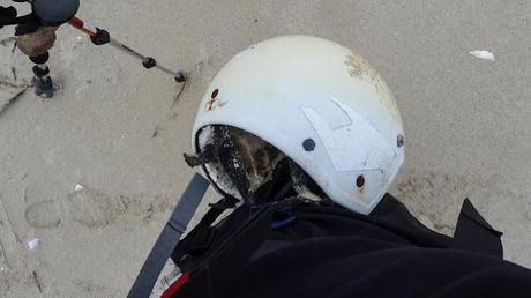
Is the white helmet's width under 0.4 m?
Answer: Yes
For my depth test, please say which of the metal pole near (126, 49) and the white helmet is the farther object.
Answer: metal pole
